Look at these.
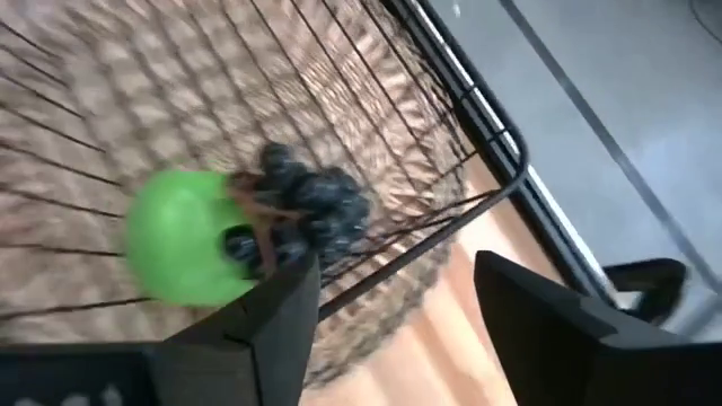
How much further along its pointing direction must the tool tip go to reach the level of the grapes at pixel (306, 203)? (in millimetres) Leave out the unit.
104

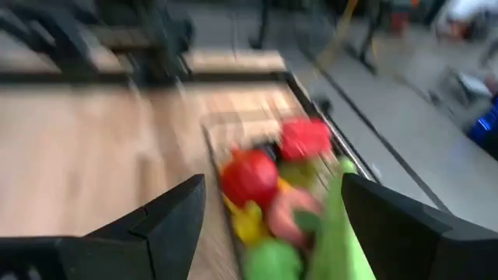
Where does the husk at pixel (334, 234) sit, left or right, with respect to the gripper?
right

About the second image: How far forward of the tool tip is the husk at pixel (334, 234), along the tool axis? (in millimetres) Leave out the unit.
102

